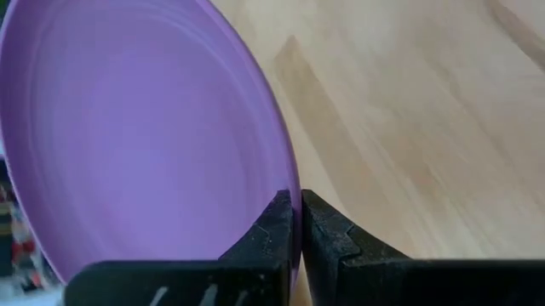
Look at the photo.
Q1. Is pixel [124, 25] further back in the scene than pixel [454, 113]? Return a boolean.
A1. False

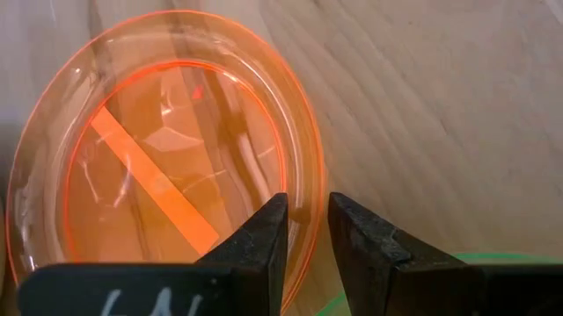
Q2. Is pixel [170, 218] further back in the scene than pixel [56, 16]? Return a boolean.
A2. False

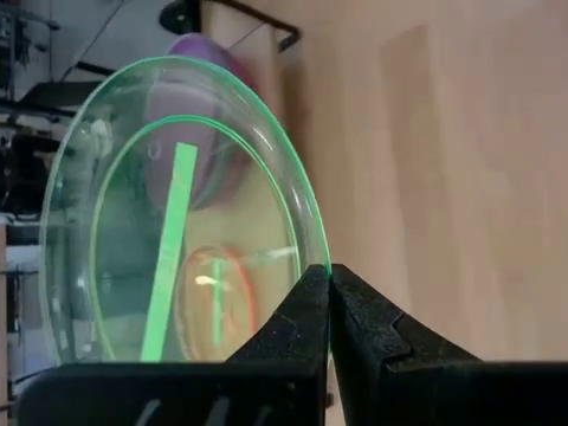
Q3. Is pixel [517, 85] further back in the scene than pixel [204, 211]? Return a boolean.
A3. True

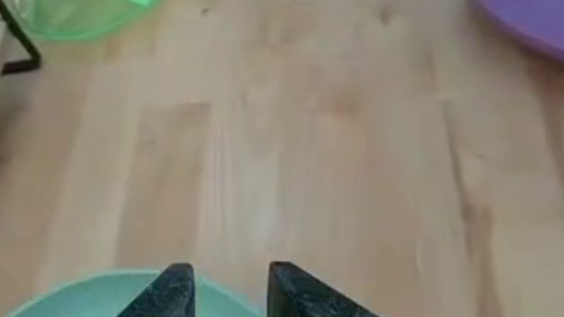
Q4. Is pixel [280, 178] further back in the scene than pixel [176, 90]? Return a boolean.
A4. False

